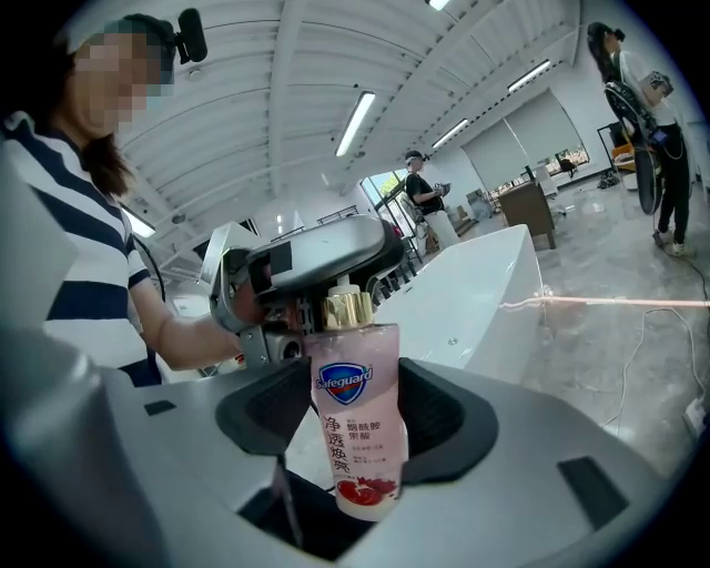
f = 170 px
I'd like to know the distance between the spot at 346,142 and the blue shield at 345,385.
Around 3.03 m, point to point.

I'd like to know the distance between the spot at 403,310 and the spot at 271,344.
Around 0.89 m, point to point.

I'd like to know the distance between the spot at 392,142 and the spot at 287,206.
Around 2.84 m, point to point.

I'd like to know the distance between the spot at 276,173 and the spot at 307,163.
Around 0.74 m, point to point.

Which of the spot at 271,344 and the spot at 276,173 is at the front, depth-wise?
The spot at 271,344 is closer.

